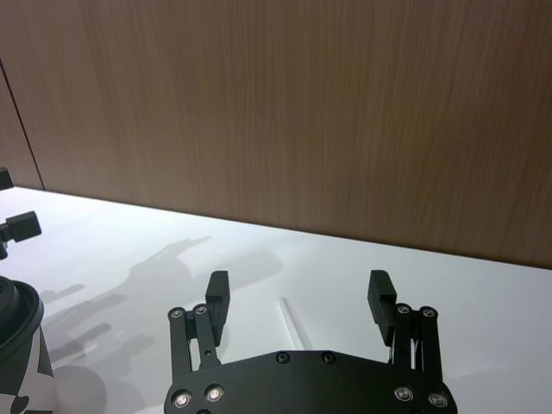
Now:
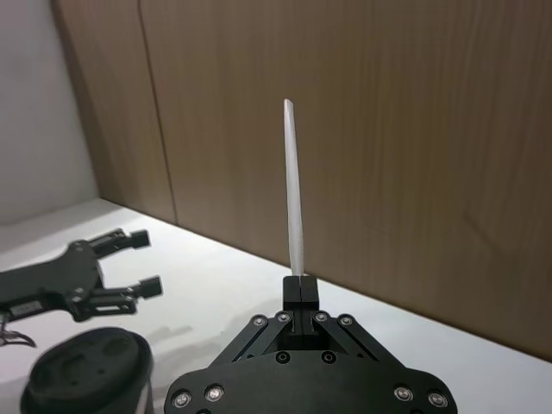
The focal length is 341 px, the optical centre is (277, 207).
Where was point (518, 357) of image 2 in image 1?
[400, 251]
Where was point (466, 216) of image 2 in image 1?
[352, 132]
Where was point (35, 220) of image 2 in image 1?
out of view
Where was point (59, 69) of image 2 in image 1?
out of view
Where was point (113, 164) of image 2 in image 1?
out of view
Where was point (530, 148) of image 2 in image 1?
[400, 60]
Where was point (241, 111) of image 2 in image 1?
[113, 40]
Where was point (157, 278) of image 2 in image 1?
[32, 213]
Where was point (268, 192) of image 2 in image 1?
[155, 134]
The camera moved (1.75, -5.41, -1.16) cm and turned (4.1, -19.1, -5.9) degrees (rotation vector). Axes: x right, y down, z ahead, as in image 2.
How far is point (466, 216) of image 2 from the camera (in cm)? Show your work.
In image 1: (352, 132)
Lens distortion: small
Without the rotation = (352, 132) rotated by (-4.1, 19.1, 5.9) degrees = (491, 164)
Shift in y = 164 - 216 = -52 px
Pixels from centre = 164 - 207 = -43 px
Depth = (focal length * move down - pixels from centre * move ahead) / shift = (341 * (-5.41) - (-43) * (-1.16)) / (-52) = (-1844.81 - 49.88) / (-52) = -1894.69 / (-52) = 36.4 cm
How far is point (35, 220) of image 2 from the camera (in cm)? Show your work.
In image 1: out of view, so can't triangulate
Depth ≈ 79.7 cm
